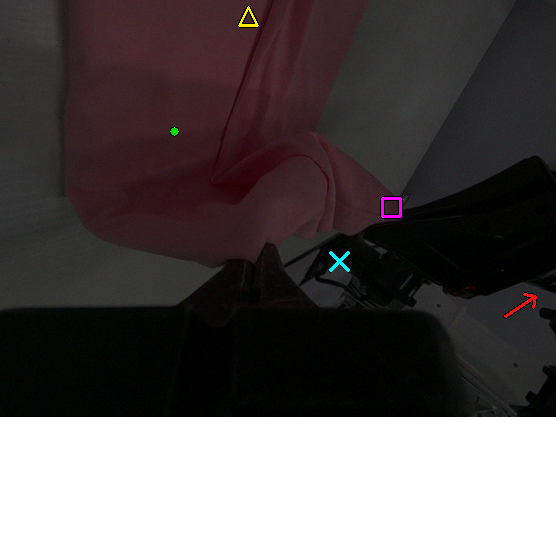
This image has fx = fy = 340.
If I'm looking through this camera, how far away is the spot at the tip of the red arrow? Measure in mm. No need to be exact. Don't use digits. Six hundred eighty-three millimetres
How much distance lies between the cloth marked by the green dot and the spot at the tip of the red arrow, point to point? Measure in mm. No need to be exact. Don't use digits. Seven hundred ninety-nine millimetres
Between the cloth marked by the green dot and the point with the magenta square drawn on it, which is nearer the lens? The cloth marked by the green dot
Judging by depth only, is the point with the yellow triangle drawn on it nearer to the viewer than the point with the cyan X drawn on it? Yep
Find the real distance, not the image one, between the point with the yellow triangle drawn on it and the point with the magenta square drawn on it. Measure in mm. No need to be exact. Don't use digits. One hundred fifty-six millimetres
